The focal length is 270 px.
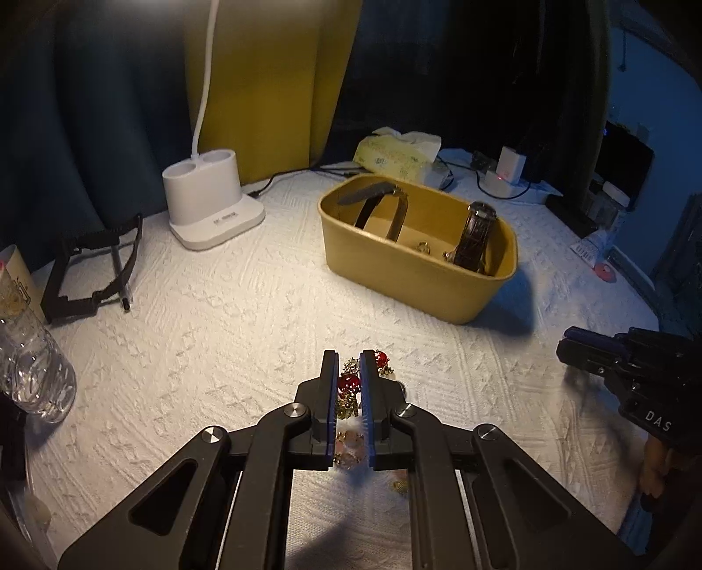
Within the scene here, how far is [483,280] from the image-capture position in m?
0.160

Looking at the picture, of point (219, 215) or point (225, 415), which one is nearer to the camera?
point (225, 415)

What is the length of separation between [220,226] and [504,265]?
27.3 cm

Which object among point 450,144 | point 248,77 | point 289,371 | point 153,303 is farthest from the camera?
point 450,144

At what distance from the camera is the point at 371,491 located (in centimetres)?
11.3

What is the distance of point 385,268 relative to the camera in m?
0.196

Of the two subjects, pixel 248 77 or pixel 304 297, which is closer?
pixel 304 297

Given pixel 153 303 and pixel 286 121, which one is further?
pixel 286 121

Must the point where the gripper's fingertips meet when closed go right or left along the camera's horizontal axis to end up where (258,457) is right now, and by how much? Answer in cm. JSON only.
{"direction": "left", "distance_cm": 2.2}

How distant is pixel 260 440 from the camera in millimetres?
61

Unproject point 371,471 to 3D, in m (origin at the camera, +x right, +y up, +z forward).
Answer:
(0.013, -0.100, 0.121)

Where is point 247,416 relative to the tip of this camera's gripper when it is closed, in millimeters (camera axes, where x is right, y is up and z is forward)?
(-59, -41, 7)

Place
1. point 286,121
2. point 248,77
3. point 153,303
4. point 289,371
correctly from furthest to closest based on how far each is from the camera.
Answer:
1. point 286,121
2. point 248,77
3. point 153,303
4. point 289,371

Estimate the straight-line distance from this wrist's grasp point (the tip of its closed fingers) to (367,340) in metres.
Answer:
0.057

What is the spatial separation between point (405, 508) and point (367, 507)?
20 millimetres

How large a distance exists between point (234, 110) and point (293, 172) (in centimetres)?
14.4

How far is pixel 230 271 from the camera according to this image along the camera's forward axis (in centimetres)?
22.5

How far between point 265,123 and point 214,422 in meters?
0.346

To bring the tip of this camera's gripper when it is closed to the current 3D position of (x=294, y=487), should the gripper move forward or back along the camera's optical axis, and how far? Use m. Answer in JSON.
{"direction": "back", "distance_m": 0.019}

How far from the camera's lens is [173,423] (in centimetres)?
12.3

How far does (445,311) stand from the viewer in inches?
7.72

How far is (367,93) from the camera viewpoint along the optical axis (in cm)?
39.2

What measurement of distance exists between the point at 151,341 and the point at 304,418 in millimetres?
163

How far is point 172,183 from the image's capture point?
0.221m

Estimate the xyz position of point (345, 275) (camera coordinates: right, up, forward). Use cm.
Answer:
(-0.3, 1.0, 22.8)

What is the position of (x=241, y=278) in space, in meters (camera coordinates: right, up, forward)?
(-0.092, 0.007, 0.220)

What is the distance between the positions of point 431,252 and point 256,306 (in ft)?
0.560
